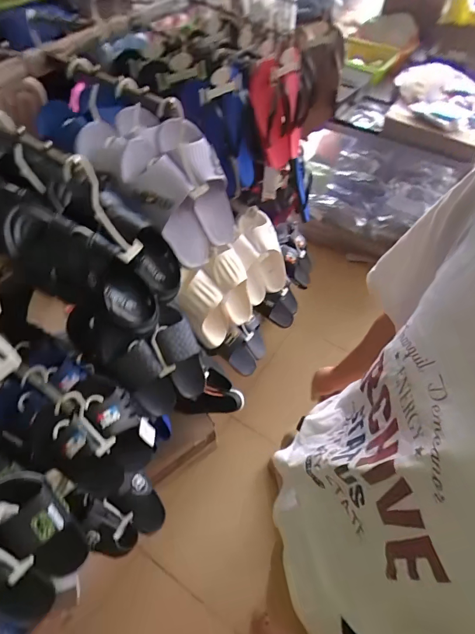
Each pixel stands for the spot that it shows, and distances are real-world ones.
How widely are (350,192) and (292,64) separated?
1296 millimetres

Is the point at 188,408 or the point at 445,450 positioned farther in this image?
the point at 188,408

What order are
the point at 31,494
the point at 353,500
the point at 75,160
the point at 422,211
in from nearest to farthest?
the point at 353,500, the point at 75,160, the point at 31,494, the point at 422,211

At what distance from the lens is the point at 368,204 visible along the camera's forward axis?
2.060m

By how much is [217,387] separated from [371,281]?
2.596ft

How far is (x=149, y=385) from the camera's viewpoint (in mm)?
819

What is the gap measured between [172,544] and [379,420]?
1.267 meters

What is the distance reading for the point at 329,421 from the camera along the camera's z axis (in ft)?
1.698

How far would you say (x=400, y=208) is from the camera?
190.3 cm

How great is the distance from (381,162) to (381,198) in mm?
204

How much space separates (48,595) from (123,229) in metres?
0.682

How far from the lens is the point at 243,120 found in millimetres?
801

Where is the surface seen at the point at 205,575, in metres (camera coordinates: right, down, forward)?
(-0.117, 0.934, 1.311)

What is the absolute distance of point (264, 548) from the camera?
55.28 inches

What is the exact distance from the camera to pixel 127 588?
1.217 metres

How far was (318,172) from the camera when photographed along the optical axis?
215.0 cm

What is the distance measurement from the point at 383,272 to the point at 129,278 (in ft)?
1.294

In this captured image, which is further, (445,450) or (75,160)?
(75,160)

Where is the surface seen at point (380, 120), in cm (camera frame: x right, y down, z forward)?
(64.2, -88.1, 162.6)

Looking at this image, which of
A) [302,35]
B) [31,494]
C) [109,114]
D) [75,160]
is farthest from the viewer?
[302,35]

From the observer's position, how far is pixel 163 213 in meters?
0.640

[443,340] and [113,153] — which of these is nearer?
[443,340]

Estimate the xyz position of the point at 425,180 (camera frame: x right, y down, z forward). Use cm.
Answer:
(103.8, -75.5, 200.0)
